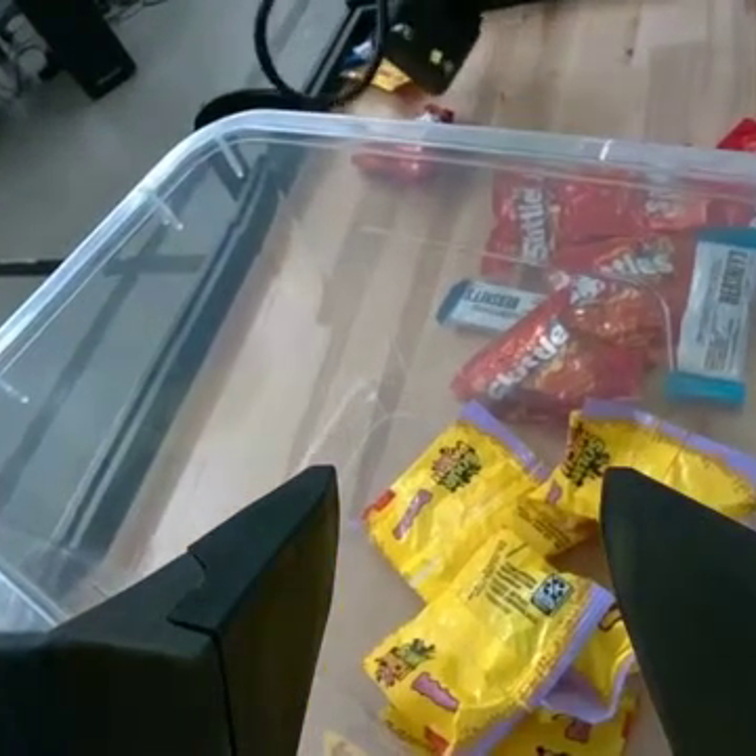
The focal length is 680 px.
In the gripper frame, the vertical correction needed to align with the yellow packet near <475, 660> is 4.1 inches down.
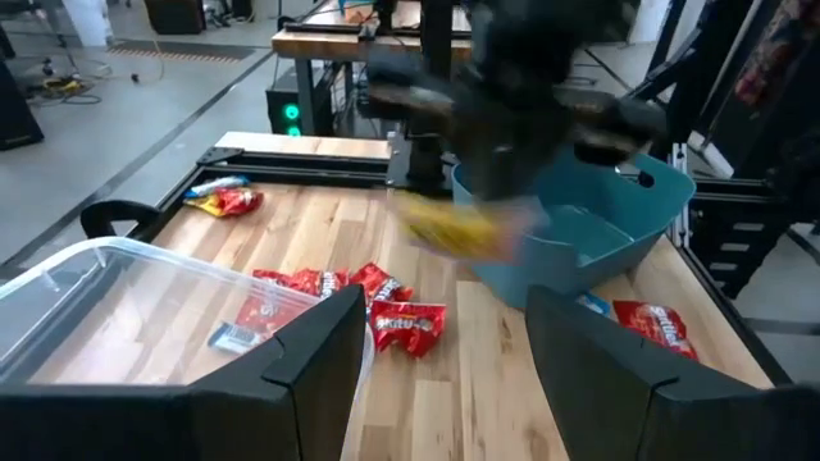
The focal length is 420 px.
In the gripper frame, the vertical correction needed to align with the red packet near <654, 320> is 7.7 inches down.
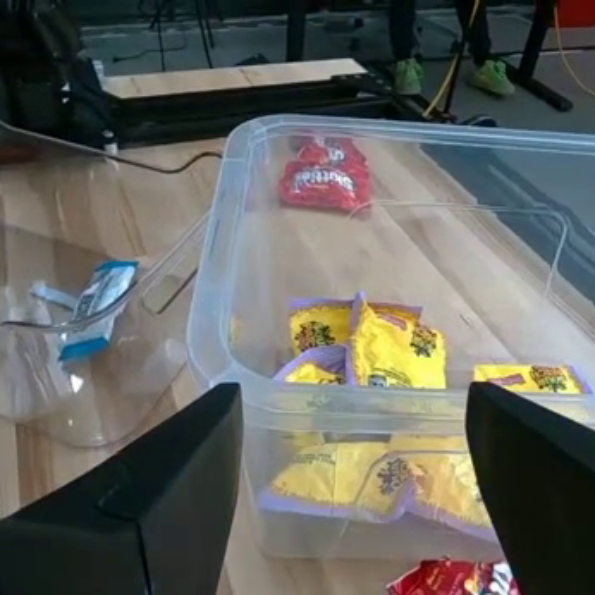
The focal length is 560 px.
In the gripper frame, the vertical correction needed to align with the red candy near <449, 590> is 5.7 inches down.
